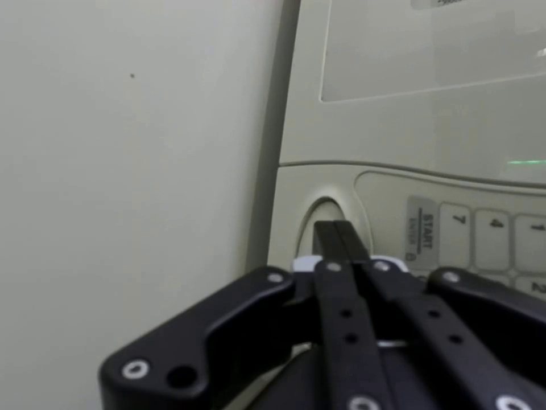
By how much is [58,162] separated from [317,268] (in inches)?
3.25

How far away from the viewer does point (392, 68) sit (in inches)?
7.21

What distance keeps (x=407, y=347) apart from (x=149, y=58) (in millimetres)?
124

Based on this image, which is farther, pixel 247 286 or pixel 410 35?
pixel 410 35

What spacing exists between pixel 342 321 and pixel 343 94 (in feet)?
0.396

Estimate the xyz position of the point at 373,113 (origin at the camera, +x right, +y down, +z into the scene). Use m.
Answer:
(0.042, -0.038, 0.177)

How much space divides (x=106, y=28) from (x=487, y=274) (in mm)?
148

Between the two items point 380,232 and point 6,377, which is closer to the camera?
point 6,377

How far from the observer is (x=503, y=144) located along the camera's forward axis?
0.491 ft

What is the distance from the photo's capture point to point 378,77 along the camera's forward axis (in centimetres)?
18.4

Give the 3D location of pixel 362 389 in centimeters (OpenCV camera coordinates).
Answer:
(1.5, 3.2, 7.3)

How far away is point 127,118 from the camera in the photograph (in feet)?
0.456

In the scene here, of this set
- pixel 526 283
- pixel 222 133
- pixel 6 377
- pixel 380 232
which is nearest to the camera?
pixel 6 377

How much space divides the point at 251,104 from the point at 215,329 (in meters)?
0.129

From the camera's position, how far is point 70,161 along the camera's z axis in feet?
0.397

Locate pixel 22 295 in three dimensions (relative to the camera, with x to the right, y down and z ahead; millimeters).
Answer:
(-67, 24, 109)

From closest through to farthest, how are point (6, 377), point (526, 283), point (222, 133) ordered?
1. point (6, 377)
2. point (526, 283)
3. point (222, 133)

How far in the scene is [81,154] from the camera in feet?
0.408

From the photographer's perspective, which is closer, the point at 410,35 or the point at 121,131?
the point at 121,131

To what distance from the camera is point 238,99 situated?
192mm

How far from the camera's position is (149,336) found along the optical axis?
0.095 metres

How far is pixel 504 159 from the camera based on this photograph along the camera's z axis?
0.148 metres

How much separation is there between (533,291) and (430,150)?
59 millimetres
